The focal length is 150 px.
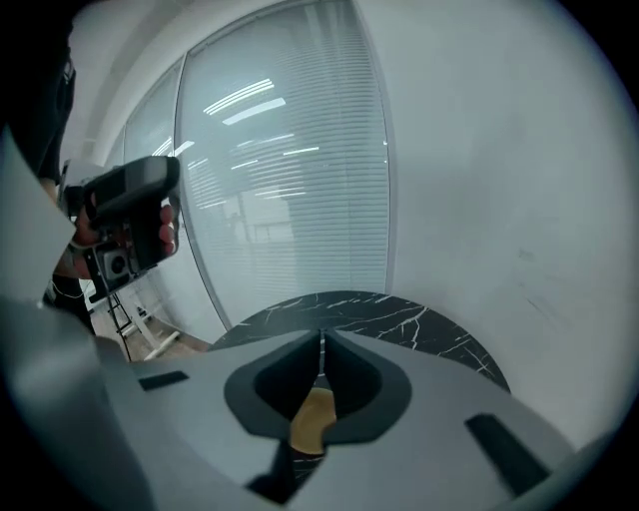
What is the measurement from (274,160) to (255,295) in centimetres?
73.5

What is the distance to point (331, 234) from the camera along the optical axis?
0.610 metres

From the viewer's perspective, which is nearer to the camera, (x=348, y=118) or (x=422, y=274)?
(x=348, y=118)

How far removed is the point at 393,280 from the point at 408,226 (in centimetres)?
24.0

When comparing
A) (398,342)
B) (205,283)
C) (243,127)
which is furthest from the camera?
(205,283)

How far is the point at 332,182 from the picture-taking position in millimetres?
518

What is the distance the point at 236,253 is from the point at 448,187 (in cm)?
100.6

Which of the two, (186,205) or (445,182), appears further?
(186,205)

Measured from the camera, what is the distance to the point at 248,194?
605 millimetres

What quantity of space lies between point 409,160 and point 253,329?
78.0 cm

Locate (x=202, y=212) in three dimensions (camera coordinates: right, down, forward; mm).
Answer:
(-661, -241, 695)

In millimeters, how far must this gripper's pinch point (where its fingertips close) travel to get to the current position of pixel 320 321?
398

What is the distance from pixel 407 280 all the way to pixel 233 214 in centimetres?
86.1

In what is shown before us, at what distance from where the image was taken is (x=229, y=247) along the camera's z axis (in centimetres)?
75.1

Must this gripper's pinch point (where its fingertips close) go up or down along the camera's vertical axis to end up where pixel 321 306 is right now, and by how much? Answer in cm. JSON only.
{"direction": "down", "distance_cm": 13.8}

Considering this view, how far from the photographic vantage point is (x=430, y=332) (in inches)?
13.86

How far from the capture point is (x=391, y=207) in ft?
1.639

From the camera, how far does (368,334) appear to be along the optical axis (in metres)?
0.395

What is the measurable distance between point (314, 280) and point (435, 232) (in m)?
0.564

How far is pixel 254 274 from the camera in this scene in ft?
2.597

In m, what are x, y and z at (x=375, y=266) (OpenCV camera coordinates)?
(0.235, 0.050, 0.623)

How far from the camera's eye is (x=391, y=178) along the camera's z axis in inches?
18.15

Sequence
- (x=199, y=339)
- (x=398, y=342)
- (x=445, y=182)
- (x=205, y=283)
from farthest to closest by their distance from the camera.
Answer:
(x=199, y=339)
(x=205, y=283)
(x=445, y=182)
(x=398, y=342)

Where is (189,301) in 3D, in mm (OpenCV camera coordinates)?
(-1163, 412, 1048)

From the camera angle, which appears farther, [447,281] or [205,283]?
[205,283]

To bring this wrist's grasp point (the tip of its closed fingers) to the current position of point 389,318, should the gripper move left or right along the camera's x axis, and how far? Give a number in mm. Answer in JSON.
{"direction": "right", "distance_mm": 228}

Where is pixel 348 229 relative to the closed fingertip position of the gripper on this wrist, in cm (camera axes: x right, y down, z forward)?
(11.7, -15.7, 47.8)
